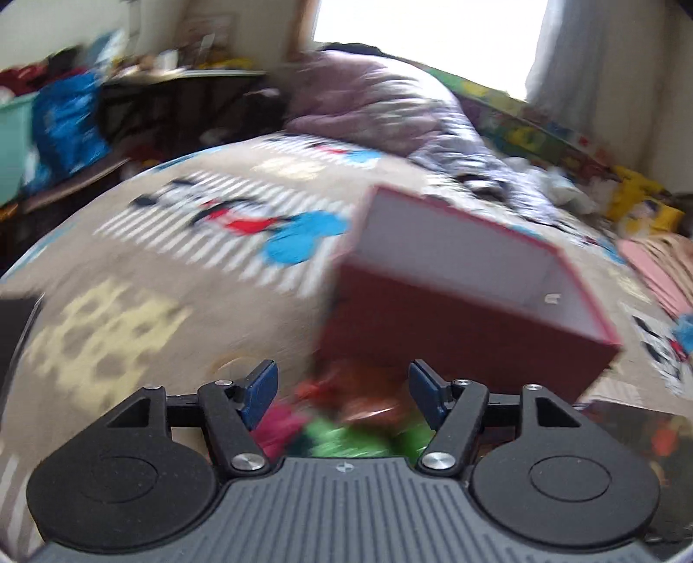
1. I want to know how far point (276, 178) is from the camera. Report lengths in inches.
24in
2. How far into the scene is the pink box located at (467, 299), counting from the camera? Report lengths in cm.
21cm
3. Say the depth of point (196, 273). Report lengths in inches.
13in
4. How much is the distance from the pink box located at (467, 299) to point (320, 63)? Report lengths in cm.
124cm
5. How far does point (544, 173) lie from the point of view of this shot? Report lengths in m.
1.19m
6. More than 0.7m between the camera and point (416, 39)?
yes
